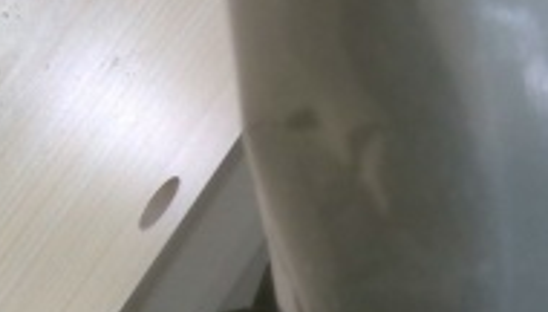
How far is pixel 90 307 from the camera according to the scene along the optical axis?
1.723ft

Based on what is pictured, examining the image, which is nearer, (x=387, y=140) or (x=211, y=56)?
(x=387, y=140)

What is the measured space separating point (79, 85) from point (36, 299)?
164 millimetres

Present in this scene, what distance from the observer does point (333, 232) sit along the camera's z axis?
0.059 meters

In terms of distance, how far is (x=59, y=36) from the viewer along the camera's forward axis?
0.291 meters

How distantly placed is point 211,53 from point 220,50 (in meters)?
0.012

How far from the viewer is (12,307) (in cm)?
39.7

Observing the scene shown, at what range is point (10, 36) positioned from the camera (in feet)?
0.860

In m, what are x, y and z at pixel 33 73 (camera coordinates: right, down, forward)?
(-0.100, -0.034, 0.289)

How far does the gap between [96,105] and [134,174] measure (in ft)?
0.365

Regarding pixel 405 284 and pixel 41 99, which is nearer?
pixel 405 284

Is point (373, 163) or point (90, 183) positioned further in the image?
point (90, 183)

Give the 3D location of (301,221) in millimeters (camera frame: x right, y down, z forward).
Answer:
(3, 6, 62)

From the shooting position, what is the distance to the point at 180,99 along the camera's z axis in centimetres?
46.1

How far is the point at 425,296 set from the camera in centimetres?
5.5

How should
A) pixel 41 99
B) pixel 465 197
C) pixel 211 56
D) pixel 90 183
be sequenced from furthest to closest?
pixel 211 56
pixel 90 183
pixel 41 99
pixel 465 197

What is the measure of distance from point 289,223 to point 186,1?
13.34 inches

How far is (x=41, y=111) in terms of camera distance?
0.311 meters

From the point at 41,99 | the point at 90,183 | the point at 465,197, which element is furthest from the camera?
the point at 90,183

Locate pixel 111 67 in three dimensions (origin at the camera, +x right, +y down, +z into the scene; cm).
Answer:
(-8.2, -4.5, 34.7)

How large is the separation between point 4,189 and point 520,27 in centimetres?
30.4

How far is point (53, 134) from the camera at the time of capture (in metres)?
0.330
